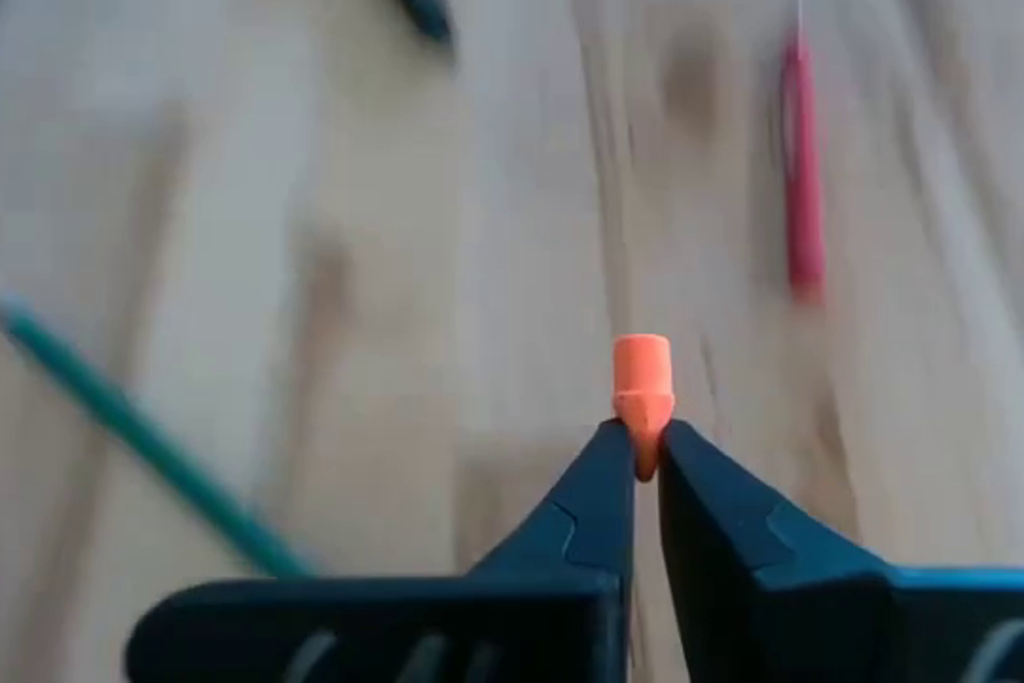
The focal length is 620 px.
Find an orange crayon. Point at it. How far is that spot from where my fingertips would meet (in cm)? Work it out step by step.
Where the fingertips would meet: at (652, 447), depth: about 10.9 cm
Orange crayon: at (640, 387), depth: about 10.6 cm
Forward = object depth - fingertip depth = 10.6 - 10.9 = -0.3 cm
Right of the fingertips: about -0.2 cm
Down from the fingertips: about -1.1 cm
Total distance = sqrt(forward^2 + right^2 + down^2) = sqrt((-0.3)^2 + (-0.2)^2 + (-1.1)^2) = 1.2 cm
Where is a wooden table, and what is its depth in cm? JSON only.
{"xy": [353, 285], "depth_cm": 16.1}
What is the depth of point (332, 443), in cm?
14.6
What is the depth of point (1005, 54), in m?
0.17
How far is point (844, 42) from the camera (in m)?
0.17
